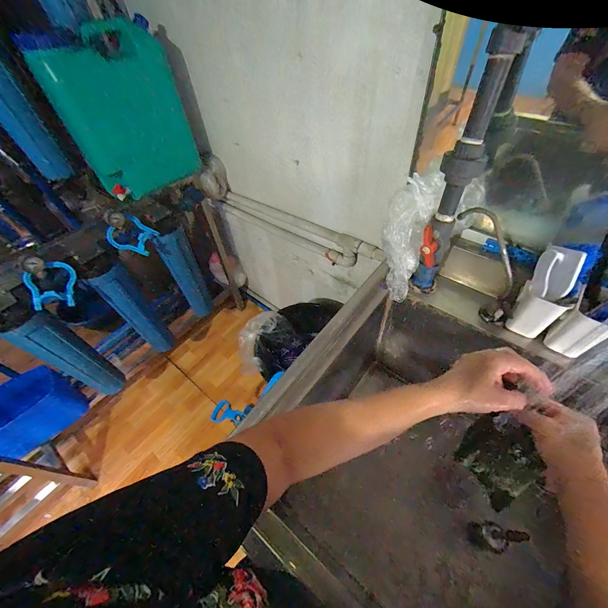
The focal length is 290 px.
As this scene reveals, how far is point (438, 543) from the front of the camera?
0.651m

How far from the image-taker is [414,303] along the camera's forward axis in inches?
26.48

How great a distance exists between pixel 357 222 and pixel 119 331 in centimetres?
123.8

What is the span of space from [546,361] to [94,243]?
1.237 metres

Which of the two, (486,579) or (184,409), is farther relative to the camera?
(184,409)

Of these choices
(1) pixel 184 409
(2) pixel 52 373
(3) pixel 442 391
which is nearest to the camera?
(3) pixel 442 391

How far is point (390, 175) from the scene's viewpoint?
0.703 m

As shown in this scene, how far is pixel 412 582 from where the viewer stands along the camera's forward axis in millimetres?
614

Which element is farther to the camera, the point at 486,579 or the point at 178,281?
the point at 178,281

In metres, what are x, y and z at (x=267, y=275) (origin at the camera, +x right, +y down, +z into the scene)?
(-0.187, -0.142, 1.469)

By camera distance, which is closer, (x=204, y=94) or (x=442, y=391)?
(x=442, y=391)

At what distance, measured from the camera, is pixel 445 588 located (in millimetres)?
605

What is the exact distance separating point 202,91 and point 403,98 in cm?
70.0

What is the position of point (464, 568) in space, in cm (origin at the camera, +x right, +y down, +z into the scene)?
(35.5, 58.7, 62.2)

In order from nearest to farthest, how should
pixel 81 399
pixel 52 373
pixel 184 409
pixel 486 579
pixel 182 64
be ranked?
pixel 486 579 → pixel 182 64 → pixel 52 373 → pixel 81 399 → pixel 184 409

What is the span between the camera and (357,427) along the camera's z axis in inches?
12.57

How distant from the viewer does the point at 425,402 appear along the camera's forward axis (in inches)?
13.23

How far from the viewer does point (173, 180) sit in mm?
1060

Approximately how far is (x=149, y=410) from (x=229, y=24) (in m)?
1.476

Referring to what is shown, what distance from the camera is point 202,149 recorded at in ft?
3.487

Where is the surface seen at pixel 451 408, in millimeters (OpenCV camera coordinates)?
(174, 123, 333)

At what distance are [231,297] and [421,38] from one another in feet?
4.419

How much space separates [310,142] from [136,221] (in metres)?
0.622
